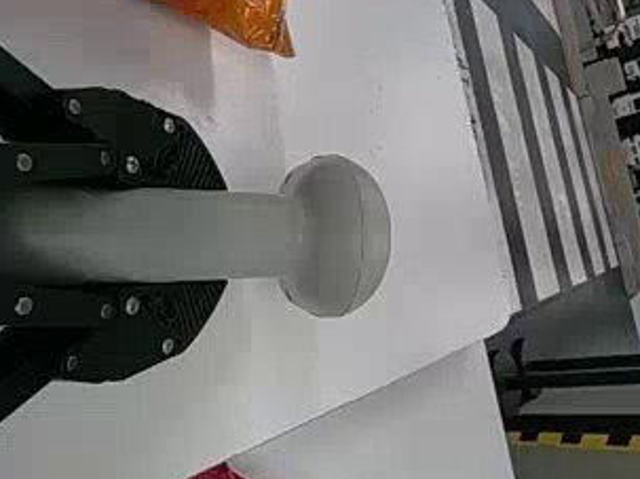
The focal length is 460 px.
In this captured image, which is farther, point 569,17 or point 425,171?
point 569,17

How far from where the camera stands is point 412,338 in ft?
1.174

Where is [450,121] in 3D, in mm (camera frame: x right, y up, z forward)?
(146, 132, 497)

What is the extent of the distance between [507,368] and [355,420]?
6.863 ft

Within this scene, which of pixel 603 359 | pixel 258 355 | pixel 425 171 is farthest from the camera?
pixel 603 359

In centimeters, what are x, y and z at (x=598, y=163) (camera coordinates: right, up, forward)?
(369.1, 101.0, 569.1)

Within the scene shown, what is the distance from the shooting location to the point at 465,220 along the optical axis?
474 millimetres

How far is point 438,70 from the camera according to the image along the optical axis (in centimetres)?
50.0

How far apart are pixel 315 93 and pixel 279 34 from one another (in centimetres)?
8.2

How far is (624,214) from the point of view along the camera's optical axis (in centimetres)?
593.1

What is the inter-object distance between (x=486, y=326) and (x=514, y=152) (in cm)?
297.9

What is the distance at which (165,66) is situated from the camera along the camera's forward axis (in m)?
0.245

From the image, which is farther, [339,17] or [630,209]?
[630,209]

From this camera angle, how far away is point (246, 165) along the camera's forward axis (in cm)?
27.0

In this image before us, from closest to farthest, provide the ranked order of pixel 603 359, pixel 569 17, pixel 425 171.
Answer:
pixel 425 171, pixel 603 359, pixel 569 17

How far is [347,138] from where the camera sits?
1.143ft

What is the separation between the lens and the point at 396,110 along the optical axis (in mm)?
411

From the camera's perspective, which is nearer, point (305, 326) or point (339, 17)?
point (305, 326)

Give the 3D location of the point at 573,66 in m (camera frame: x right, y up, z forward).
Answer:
(3.255, 2.235, 5.531)

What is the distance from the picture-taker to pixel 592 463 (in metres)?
1.866

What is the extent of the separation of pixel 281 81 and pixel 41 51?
14.1 centimetres

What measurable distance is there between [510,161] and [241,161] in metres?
3.057

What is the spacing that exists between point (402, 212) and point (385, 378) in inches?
5.45
